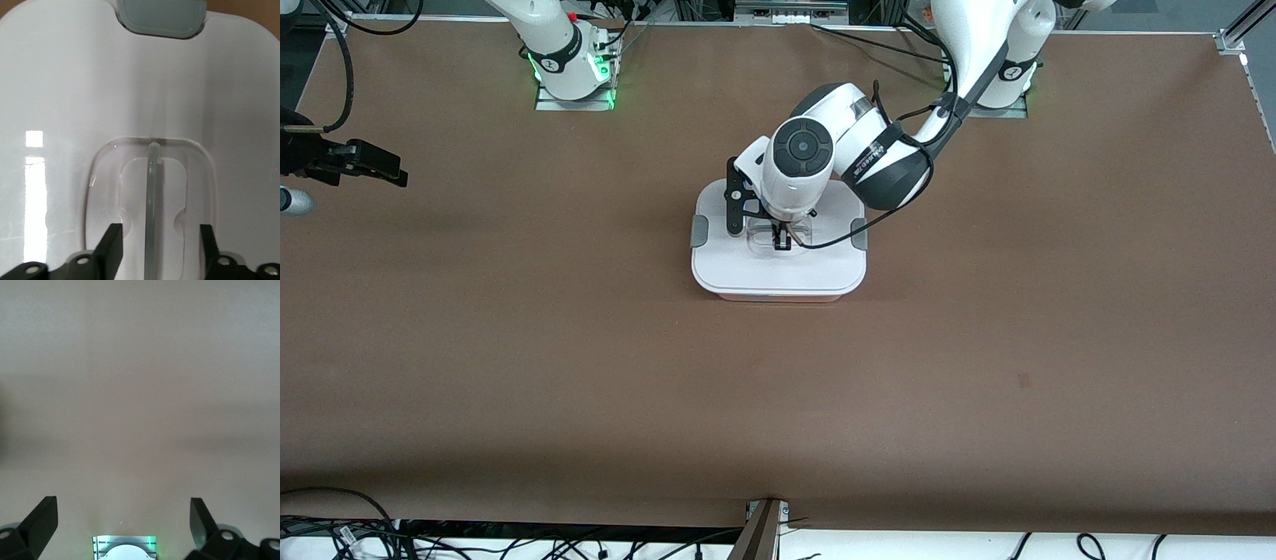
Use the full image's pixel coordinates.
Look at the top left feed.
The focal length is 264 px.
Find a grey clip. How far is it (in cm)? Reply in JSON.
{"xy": [161, 14], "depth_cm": 19.2}
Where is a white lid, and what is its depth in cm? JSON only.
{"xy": [134, 95], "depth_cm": 19.2}
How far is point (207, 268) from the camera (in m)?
0.11
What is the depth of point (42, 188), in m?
0.18
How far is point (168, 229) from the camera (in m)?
0.20
